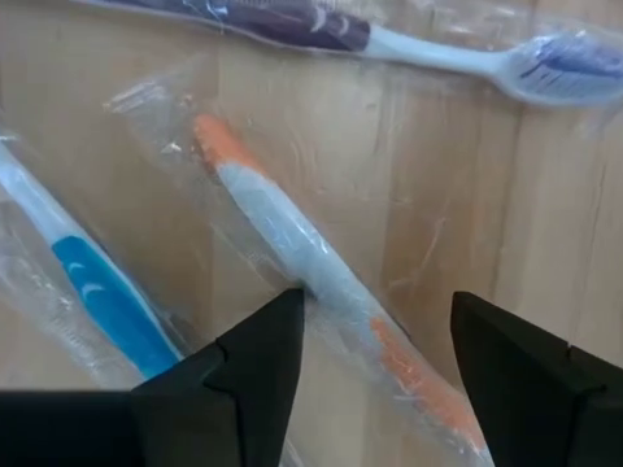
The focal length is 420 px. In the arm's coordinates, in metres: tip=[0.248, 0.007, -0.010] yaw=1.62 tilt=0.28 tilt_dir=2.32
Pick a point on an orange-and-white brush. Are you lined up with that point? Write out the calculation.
Orange-and-white brush: pixel (312, 280)
Going straight down, the gripper lands at: (375, 301)
Offset right in the picture ~ -0.018 m
Offset up in the picture ~ 0.007 m
Picture right, in the arm's axes = (cos(yaw), sin(yaw)) = (cos(1.62), sin(1.62)) = (-0.049, 0.999)
Picture up, in the arm's axes = (-sin(yaw), cos(yaw)) = (-0.999, -0.049)
Move = offset right * picture right + offset up * picture up = -0.018 * (-0.049, 0.999) + 0.007 * (-0.999, -0.049) = (-0.006, -0.018) m
New position = tip + move = (0.248, 0.007) + (-0.006, -0.018) = (0.242, -0.011) m
Length of the move = sqrt((-0.006)**2 + (-0.018)**2) = 0.019 m
Lined up (within 0.02 m)? 0.019 < 0.02, so yes
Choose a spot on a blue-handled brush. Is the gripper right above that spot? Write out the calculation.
Blue-handled brush: pixel (99, 299)
Going straight down, the gripper lands at: (375, 301)
Offset right in the picture ~ -0.067 m
Offset up in the picture ~ 0.006 m
Picture right, in the arm's axes = (cos(yaw), sin(yaw)) = (cos(1.62), sin(1.62)) = (-0.049, 0.999)
Picture up, in the arm's axes = (-sin(yaw), cos(yaw)) = (-0.999, -0.049)
Move = offset right * picture right + offset up * picture up = -0.067 * (-0.049, 0.999) + 0.006 * (-0.999, -0.049) = (-0.003, -0.067) m
New position = tip + move = (0.248, 0.007) + (-0.003, -0.067) = (0.245, -0.060) m
Length of the move = sqrt((-0.003)**2 + (-0.067)**2) = 0.067 m
Lined up (within 0.02 m)? 0.067 >= 0.02, so no
